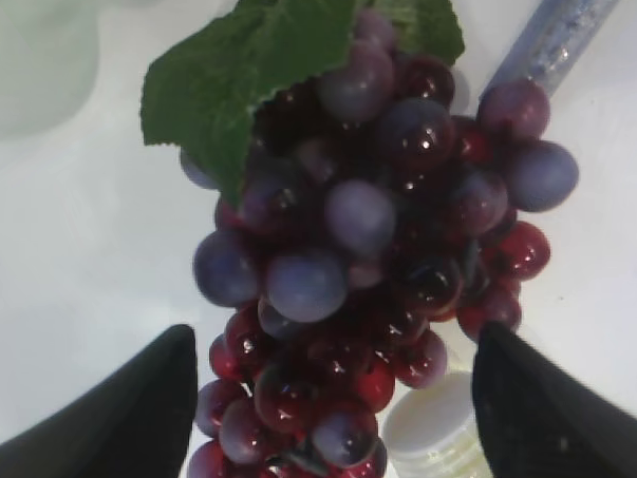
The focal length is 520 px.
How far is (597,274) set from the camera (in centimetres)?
17.7

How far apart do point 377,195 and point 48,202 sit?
0.15 m

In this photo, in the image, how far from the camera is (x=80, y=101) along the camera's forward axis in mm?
193

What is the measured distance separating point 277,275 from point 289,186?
1.9 cm

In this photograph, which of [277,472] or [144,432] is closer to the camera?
[144,432]

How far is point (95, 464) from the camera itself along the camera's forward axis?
0.07 m

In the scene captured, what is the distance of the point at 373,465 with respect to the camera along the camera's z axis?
0.14m

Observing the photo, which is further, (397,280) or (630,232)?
(630,232)

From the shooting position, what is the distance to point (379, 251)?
0.371ft

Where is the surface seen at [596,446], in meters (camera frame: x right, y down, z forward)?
(0.038, 0.028, 0.072)

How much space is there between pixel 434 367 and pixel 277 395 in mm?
48

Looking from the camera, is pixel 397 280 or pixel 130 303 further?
pixel 130 303

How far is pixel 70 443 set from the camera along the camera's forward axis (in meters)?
0.07

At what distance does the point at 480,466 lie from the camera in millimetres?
151

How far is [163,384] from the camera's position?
99 mm

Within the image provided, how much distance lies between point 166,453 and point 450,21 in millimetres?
132

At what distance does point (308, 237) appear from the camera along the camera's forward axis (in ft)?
0.37

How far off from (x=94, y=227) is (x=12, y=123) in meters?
0.05

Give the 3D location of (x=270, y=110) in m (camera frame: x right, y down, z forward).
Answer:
(-0.011, -0.030, 0.119)

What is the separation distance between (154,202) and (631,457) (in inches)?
6.72

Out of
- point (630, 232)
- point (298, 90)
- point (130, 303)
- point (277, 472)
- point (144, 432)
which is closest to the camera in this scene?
point (144, 432)

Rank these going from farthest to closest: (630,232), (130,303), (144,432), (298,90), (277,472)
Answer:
(130,303) → (630,232) → (277,472) → (298,90) → (144,432)

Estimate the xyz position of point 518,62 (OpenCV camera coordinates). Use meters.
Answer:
(0.063, -0.056, 0.164)
